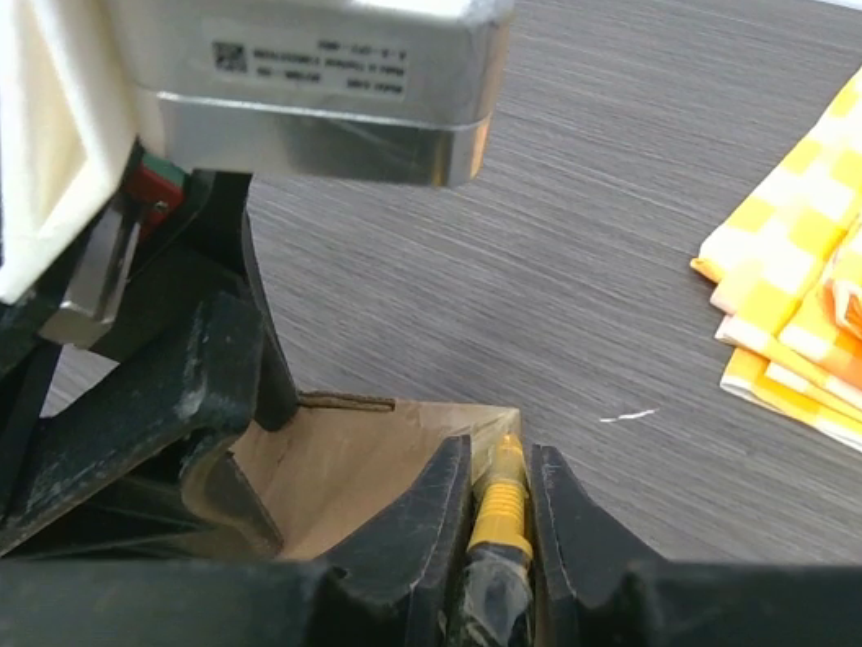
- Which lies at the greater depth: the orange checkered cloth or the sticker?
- The orange checkered cloth lies farther out.
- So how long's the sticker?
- Approximately 21mm.
